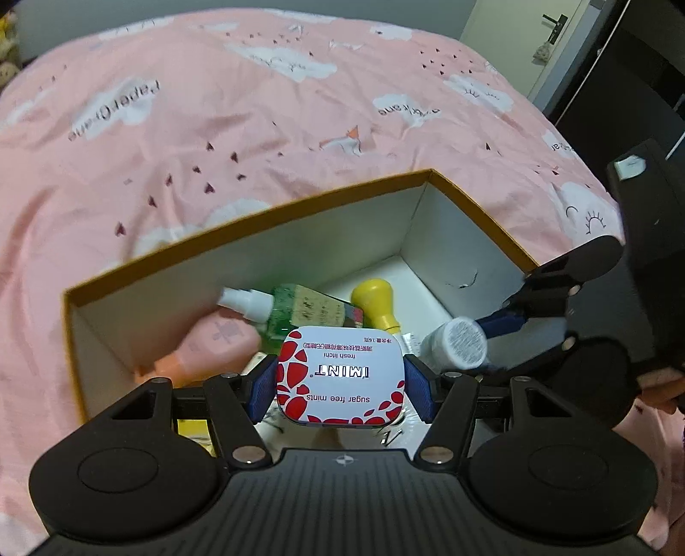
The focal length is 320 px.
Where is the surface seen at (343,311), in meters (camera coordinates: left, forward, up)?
(0.001, 0.255, -0.021)

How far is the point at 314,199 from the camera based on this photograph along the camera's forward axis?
0.206 m

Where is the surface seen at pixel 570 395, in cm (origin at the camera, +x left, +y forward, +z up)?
(-10.3, 11.3, -5.1)

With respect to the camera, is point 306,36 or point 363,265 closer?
point 363,265

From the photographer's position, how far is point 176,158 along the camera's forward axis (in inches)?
12.00

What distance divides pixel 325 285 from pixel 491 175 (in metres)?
0.252

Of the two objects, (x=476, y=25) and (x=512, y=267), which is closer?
(x=512, y=267)

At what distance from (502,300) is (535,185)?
23.1 cm

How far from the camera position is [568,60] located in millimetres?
1214

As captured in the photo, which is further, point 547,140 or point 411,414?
point 547,140

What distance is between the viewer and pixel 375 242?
11.58 inches

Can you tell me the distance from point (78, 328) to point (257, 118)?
1.177 ft

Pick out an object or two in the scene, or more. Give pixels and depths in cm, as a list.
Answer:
- mint tin [340,377]: 13.1 cm
- bed [171,128]: 35.1 cm

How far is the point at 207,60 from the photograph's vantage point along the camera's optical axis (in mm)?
391

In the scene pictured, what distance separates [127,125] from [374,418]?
48.8 centimetres

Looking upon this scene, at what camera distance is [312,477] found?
0.054 m

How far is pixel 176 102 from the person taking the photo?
1.173ft

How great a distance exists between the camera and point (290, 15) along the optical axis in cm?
79.3
